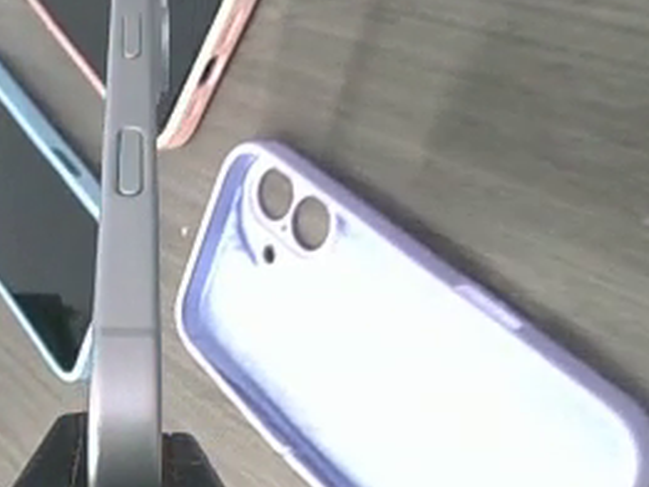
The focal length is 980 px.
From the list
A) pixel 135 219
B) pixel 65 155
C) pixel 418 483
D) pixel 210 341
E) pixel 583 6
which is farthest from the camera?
pixel 65 155

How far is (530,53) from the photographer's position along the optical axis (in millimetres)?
246

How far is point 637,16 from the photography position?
0.749ft

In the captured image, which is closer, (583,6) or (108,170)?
(108,170)

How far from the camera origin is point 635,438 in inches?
8.94

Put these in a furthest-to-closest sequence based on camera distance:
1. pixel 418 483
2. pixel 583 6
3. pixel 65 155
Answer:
pixel 65 155, pixel 418 483, pixel 583 6

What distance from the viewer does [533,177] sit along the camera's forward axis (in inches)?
9.70

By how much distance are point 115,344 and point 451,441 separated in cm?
17.0

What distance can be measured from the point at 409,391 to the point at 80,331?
147mm

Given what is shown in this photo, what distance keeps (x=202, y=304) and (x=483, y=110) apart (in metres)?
0.119

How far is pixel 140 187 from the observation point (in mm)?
129

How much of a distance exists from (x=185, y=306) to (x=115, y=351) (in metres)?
0.218

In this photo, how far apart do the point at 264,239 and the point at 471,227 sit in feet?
0.240

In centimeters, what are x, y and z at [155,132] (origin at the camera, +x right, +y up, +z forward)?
(-2.5, 1.6, 14.2)

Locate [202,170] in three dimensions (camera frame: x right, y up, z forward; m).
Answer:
(-0.041, 0.024, 0.328)

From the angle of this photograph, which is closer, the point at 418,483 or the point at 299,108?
the point at 418,483

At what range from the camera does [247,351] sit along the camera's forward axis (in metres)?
0.315

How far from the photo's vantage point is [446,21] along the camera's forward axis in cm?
26.1

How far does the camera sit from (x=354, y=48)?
0.282 meters

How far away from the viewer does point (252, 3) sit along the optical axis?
0.995ft

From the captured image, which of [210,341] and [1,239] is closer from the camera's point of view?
[210,341]

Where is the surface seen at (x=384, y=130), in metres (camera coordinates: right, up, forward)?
(0.015, 0.030, 0.276)

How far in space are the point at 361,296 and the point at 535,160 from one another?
0.064 m
